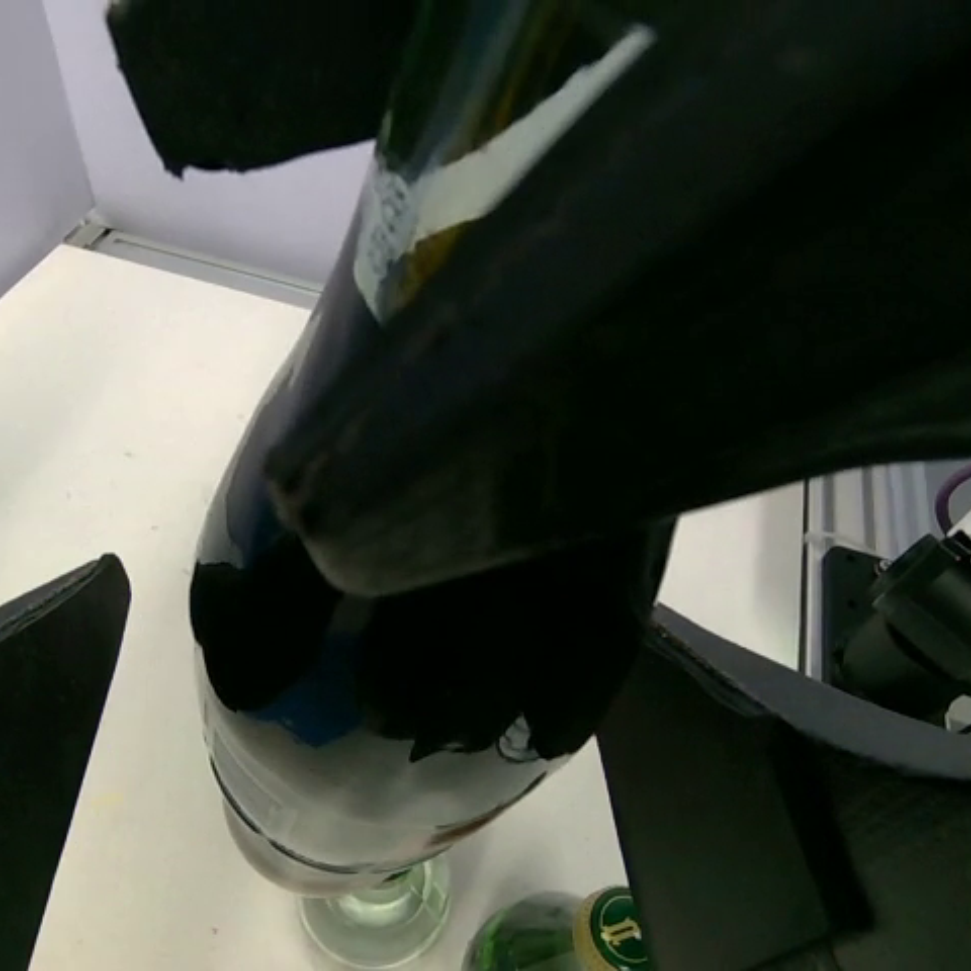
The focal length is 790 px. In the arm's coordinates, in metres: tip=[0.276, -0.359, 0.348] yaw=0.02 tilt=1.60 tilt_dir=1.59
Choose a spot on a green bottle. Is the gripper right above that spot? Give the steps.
Green bottle: at (551, 931)
Where the gripper would land: (348, 955)
Offset right in the picture ≈ 0.076 m
Offset up in the picture ≈ -0.016 m (measured parallel to the ground, though from here the point appears above the landing spot)
Picture right, in the arm's axes = (cos(yaw), sin(yaw)) = (cos(0.02), sin(0.02)) = (1.000, 0.020)
Picture up, in the arm's axes = (-sin(yaw), cos(yaw)) = (-0.020, 1.000)
Move = offset right * picture right + offset up * picture up = 0.076 * (1.000, 0.020) + (-0.016) * (-0.020, 1.000) = (0.076, -0.014) m
Target = tip + move = (0.276, -0.359) + (0.076, -0.014) = (0.352, -0.373) m
Length of the move = sqrt(0.076^2 + (-0.014)^2) = 0.077 m
Lined up (within 0.02 m)? 0.077 >= 0.02, so no
